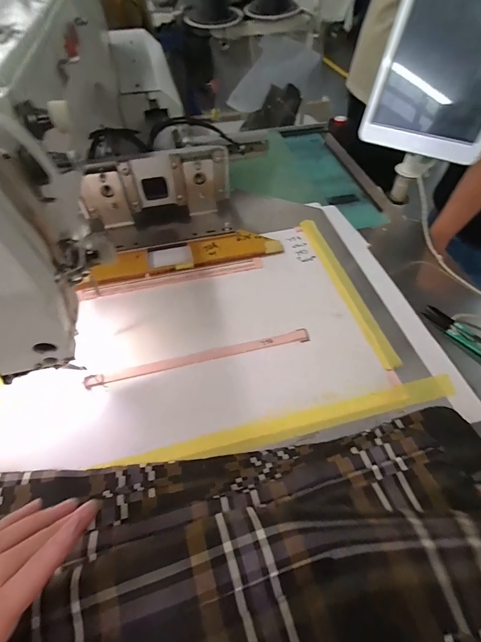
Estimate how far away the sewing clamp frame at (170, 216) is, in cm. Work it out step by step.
Edges: (89, 281), (281, 245)
Actual span ≈ 28.7 cm
Apparent span = √((281 - 89)² + (281 - 245)²) = 195 px
Focal length ≈ 310 px
Distance = focal length · actual span / apparent span = 310 · 28.7 / 195 = 45.6 cm
